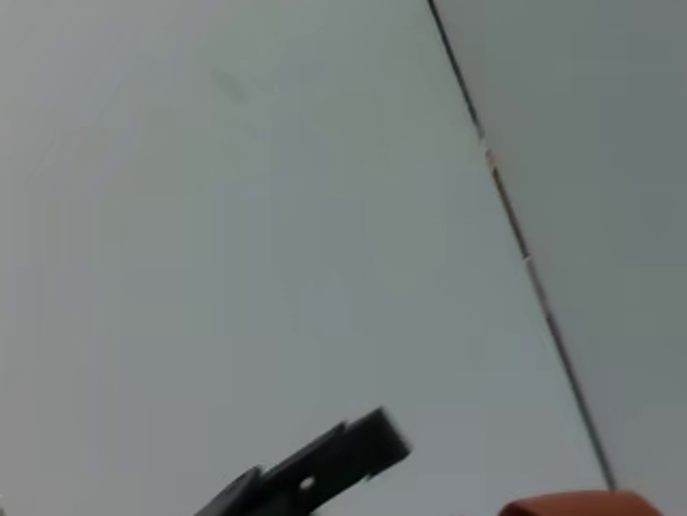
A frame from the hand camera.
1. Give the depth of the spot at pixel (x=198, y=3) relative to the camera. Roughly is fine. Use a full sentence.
Relative to the camera, the spot at pixel (x=198, y=3) sits at a depth of 0.87 m.
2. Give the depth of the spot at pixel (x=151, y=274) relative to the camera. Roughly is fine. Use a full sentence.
Relative to the camera, the spot at pixel (x=151, y=274) sits at a depth of 0.86 m.
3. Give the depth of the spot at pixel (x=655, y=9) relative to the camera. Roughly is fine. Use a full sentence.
Relative to the camera, the spot at pixel (x=655, y=9) sits at a depth of 0.73 m.
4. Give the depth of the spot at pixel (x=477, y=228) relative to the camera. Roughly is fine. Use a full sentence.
Relative to the camera, the spot at pixel (x=477, y=228) sits at a depth of 0.93 m.
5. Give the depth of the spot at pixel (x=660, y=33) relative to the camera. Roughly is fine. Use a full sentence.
Relative to the camera, the spot at pixel (x=660, y=33) sits at a depth of 0.73 m.
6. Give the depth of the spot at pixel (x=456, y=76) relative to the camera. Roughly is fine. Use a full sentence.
Relative to the camera, the spot at pixel (x=456, y=76) sits at a depth of 0.94 m.
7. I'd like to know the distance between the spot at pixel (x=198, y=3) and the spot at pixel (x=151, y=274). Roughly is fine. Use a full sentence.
A straight line from the spot at pixel (x=198, y=3) to the spot at pixel (x=151, y=274) would be 0.18 m long.
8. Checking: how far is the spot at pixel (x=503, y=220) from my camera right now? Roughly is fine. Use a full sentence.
The spot at pixel (x=503, y=220) appears at a camera distance of 0.94 m.
